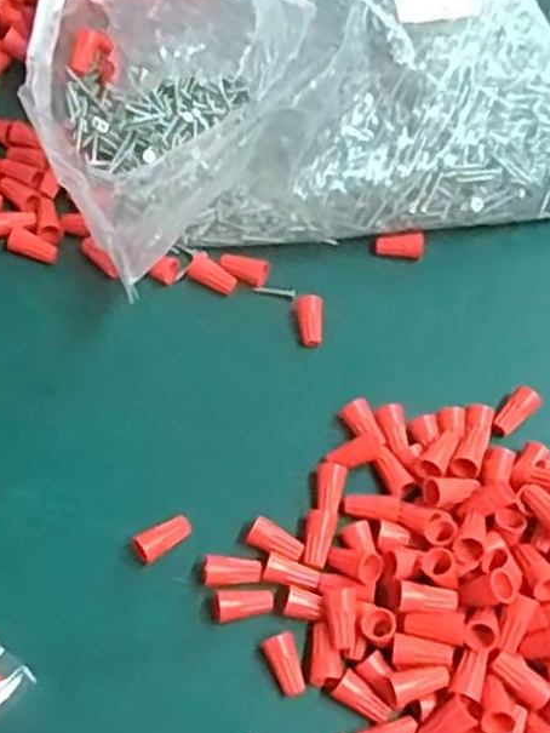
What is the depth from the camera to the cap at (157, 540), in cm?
34.2
